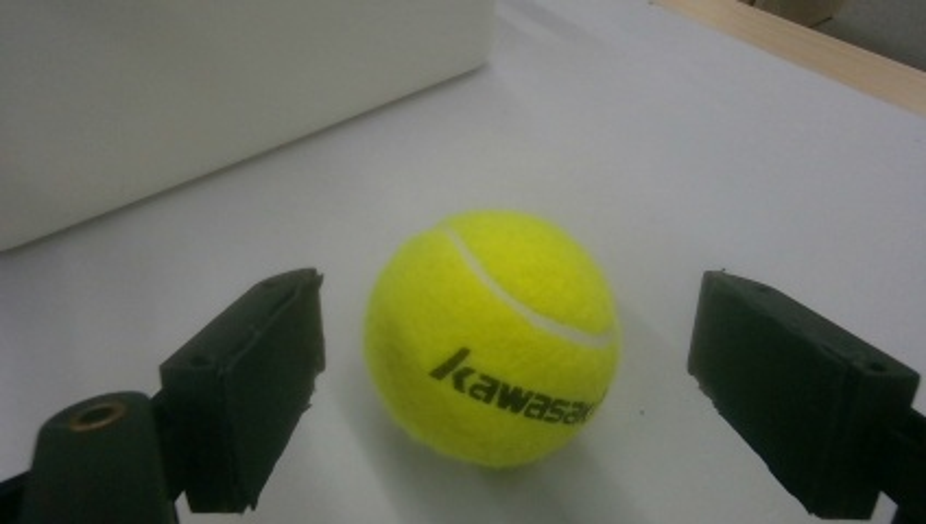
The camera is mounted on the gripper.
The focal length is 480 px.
How far should the jaws open to grab the ball @ <494, 332>? Reply in plain English.
Answer: In reality, the ball @ <494, 332> is 0.060 metres wide.
What's the distance to the ball @ <494, 332> from the camera position? Reply in plain English.
Answer: The ball @ <494, 332> appears at a camera distance of 0.099 metres.
